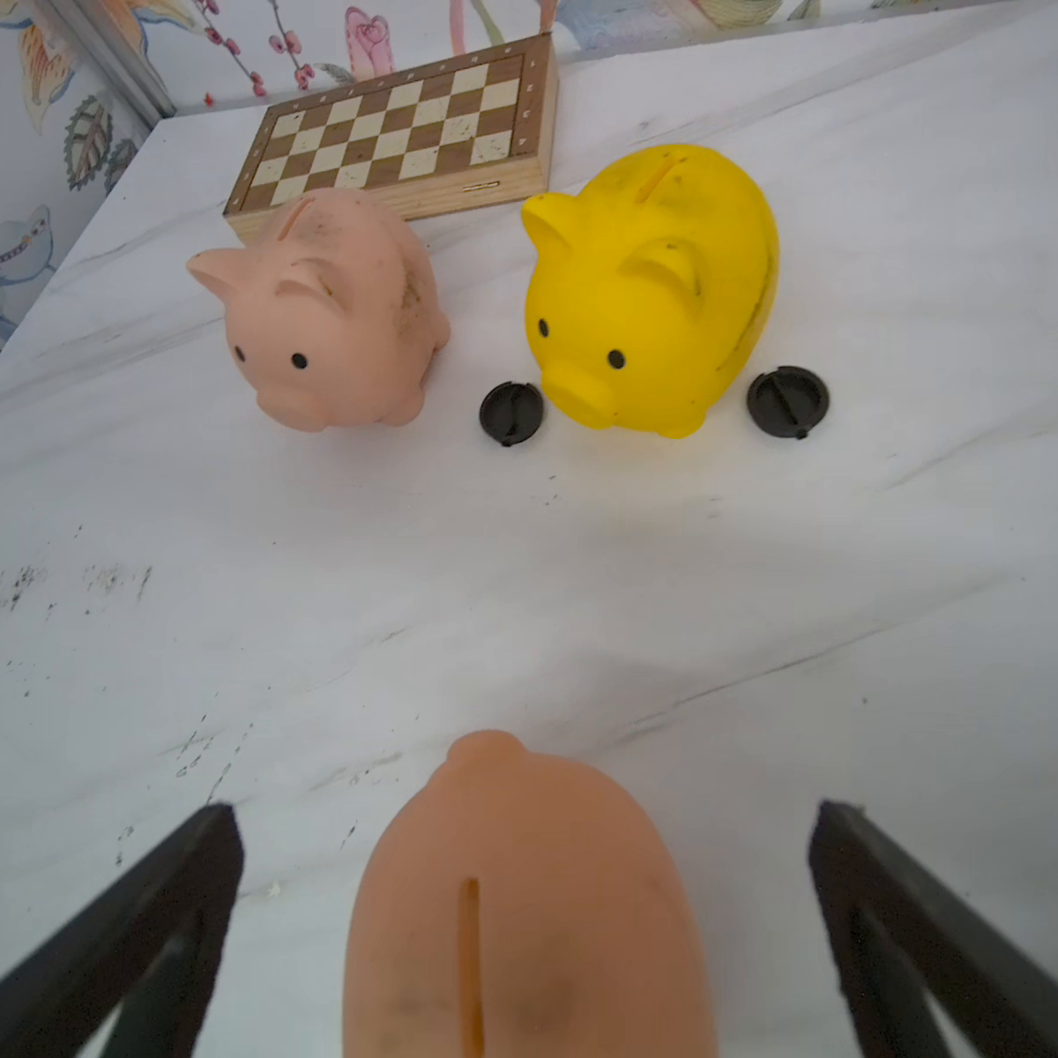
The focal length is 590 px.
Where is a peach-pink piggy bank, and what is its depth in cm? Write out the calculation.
Pixel: (338, 328)
Endpoints: (241, 372), (430, 267)
Span in pixels = √((430 - 241)² + (372 - 267)²) = 216 px
Real span ≈ 10.6 cm
Distance = focal length · real span / span in pixels = 590 · 10.6 / 216 = 29.0 cm
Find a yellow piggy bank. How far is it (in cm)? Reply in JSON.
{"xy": [660, 251], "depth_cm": 20.7}
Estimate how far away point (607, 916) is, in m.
0.138
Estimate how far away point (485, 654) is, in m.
0.273
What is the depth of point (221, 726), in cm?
29.4
